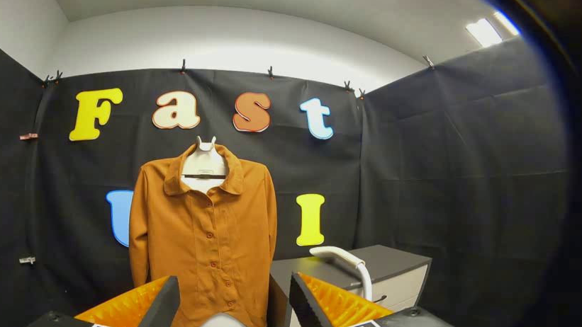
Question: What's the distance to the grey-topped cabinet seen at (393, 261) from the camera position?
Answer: It's roughly 67.6 cm from the lens.

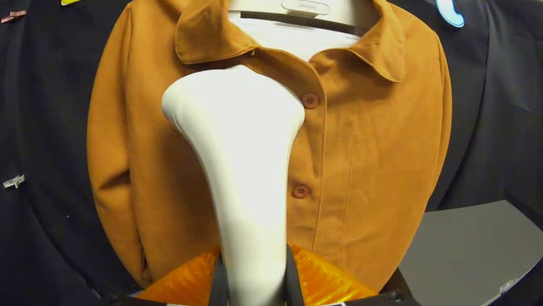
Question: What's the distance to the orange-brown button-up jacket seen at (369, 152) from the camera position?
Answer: It's roughly 23.4 cm from the lens.

